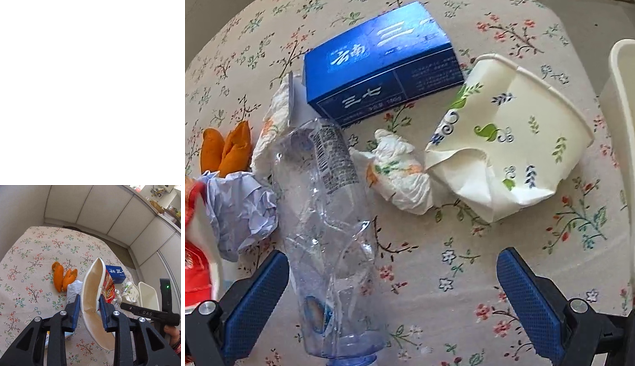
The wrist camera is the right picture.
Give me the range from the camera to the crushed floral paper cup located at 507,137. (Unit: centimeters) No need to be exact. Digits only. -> 14
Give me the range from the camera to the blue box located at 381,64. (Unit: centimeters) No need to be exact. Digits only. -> 15
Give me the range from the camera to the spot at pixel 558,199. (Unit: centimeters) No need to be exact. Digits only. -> 15
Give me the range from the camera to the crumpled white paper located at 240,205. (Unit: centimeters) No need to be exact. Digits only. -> 18
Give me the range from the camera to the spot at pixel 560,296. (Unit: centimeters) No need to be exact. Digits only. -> 7
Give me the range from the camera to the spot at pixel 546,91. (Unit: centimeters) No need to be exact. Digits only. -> 12
